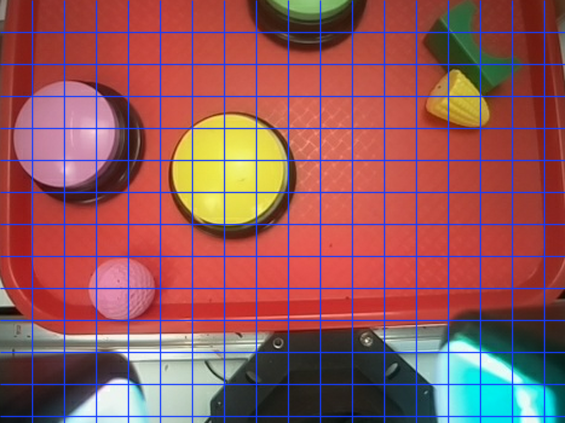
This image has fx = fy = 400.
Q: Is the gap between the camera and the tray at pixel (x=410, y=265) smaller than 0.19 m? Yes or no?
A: no
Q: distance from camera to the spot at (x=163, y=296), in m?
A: roughly 0.292 m
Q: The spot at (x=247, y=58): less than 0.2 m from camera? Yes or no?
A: no
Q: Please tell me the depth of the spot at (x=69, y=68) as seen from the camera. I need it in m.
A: roughly 0.313 m
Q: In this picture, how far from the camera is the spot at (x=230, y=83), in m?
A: roughly 0.310 m
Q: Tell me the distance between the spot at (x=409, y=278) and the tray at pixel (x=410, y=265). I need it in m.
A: roughly 0.010 m
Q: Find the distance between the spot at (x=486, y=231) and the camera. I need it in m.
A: roughly 0.295 m
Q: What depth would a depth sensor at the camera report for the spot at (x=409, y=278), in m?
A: roughly 0.291 m
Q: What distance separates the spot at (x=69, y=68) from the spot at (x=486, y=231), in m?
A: roughly 0.347 m
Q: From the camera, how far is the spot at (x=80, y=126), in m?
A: roughly 0.270 m
